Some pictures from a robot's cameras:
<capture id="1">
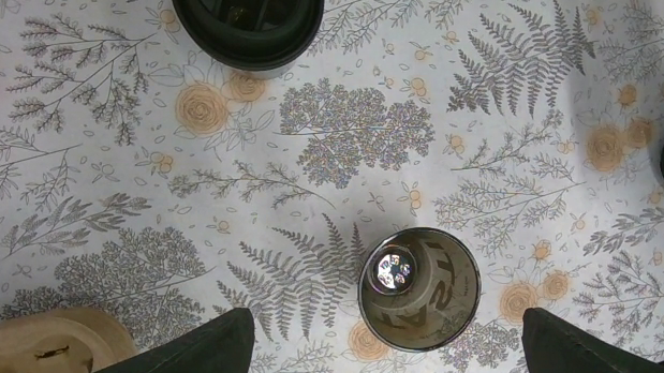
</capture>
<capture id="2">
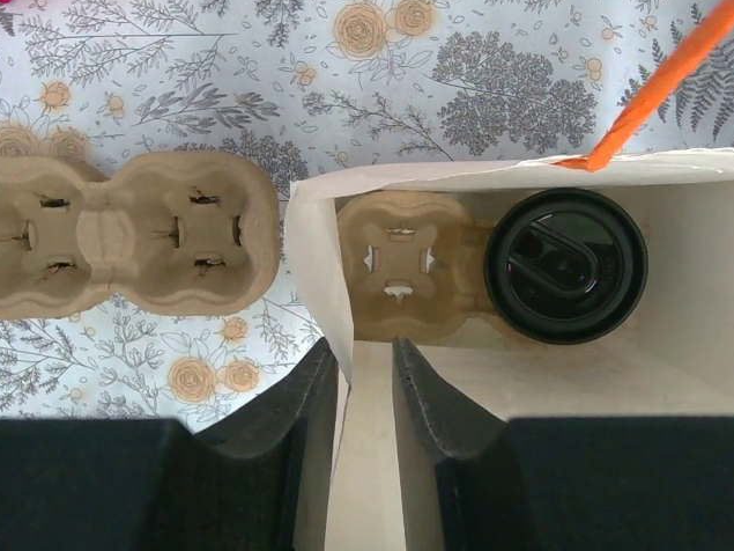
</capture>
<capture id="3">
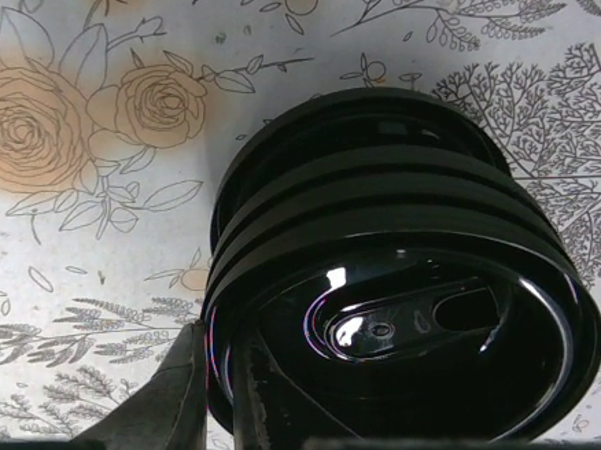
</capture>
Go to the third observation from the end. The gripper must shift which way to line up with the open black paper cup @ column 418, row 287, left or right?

Pretty sure it's right.

